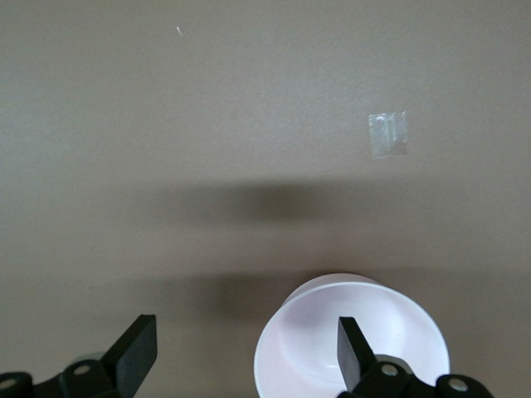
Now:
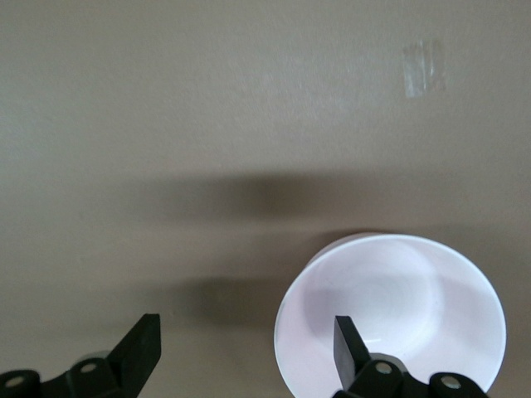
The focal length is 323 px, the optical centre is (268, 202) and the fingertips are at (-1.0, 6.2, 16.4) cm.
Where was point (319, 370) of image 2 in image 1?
[288, 384]
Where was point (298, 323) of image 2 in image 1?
[277, 343]
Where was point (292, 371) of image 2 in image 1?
[266, 383]
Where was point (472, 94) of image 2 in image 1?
[428, 159]
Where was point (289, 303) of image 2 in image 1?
[273, 324]
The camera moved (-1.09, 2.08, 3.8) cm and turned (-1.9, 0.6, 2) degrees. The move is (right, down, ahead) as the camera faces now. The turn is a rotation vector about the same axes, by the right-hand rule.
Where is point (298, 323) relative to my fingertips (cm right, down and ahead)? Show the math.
Same point in image 1: (277, 343)
Lens distortion: small
With the camera's turn undone = (277, 343) rotated by (1.9, -0.6, -2) degrees = (278, 330)
Disparity in x = 278 - 298 = -20 px
Pixels from centre = 278 - 268 = 10 px
Depth = (focal length × move right - pixels from centre × move ahead) / disparity = (323 × (-1.09) - 10 × 3.8) / (-20) = (-352.07 - 38) / (-20) = -390.07 / (-20) = 19.5 cm
Right of the camera = (x - centre x) × depth / focal length = (298 - 268) × 19.5 / 323 = 1.8 cm
Down from the camera = (y - centre y) × depth / focal length = (323 - 202) × 19.5 / 323 = 7.3 cm
From the fingertips = (right, down, depth) - fingertips = (1.8, 7.3, 19.5) - (-1.0, 6.2, 16.4) = (2.8, 1.1, 3.1) cm
Between the fingers? no
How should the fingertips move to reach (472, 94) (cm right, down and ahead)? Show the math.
Same point in image 1: (428, 159)
Lens distortion: small
With the camera's turn undone = (428, 159) rotated by (1.9, -0.6, -2) degrees = (423, 143)
Disparity in x = 423 - 472 = -49 px
Pixels from centre = 423 - 268 = 155 px
Depth = (focal length × move right - pixels from centre × move ahead) / disparity = (323 × (-1.09) - 155 × 3.8) / (-49) = (-352.07 - 589) / (-49) = -941.07 / (-49) = 19.2 cm
Right of the camera ≈ 12.3 cm
Down from the camera ≈ -6.5 cm
From the fingertips = (right, down, depth) - fingertips = (12.3, -6.5, 19.2) - (-1.0, 6.2, 16.4) = (13.3, -12.7, 2.8) cm
Between the fingers? no
